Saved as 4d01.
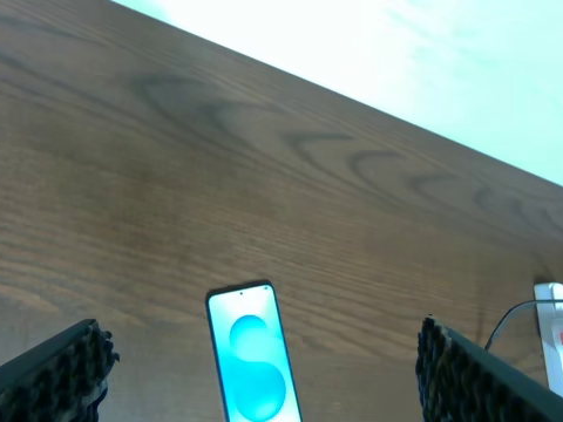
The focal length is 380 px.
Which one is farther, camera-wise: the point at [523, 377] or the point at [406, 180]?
The point at [406, 180].
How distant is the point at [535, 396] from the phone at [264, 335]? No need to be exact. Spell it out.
Thirty-five centimetres.
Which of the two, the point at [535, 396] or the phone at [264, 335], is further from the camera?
The phone at [264, 335].
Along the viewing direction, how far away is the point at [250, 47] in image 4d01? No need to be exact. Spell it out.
Forty-nine centimetres.
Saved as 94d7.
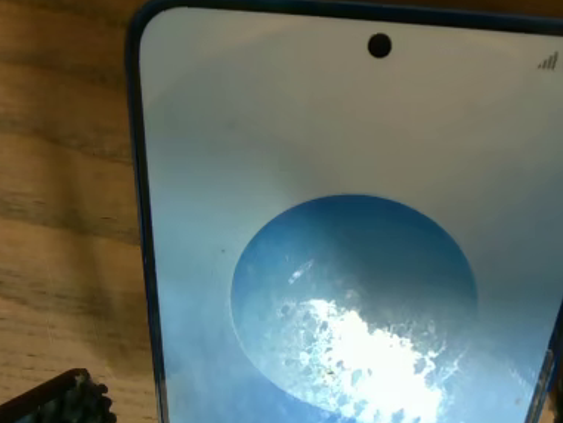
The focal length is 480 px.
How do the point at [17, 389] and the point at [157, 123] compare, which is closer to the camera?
The point at [157, 123].
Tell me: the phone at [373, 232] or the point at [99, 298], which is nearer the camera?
The phone at [373, 232].
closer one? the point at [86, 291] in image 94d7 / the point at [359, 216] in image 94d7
The point at [359, 216] in image 94d7.
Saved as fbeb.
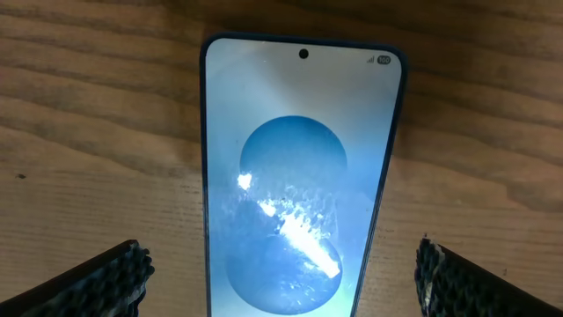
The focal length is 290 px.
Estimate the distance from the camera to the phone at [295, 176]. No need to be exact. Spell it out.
Twelve centimetres.
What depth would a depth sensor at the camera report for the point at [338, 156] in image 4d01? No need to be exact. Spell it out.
Fifty-two centimetres.
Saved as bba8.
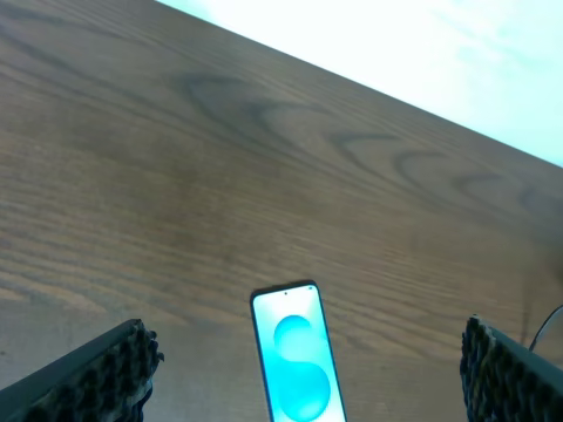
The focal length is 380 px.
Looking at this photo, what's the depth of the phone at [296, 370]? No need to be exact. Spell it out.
Thirty-eight centimetres.
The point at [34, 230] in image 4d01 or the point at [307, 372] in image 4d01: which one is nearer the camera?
The point at [34, 230] in image 4d01.
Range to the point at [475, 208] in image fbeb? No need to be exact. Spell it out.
Thirteen centimetres.
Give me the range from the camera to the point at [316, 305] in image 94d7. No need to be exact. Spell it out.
Eight centimetres.
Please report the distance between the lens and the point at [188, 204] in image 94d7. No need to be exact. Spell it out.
Eight centimetres.
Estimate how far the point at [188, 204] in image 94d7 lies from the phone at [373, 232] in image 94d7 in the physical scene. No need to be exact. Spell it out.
Three centimetres.
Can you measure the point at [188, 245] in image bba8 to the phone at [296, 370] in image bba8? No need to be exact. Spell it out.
Sixteen centimetres.
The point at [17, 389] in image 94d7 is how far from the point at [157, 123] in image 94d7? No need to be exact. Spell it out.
Eight centimetres.
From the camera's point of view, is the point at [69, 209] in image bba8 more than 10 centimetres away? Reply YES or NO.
YES.
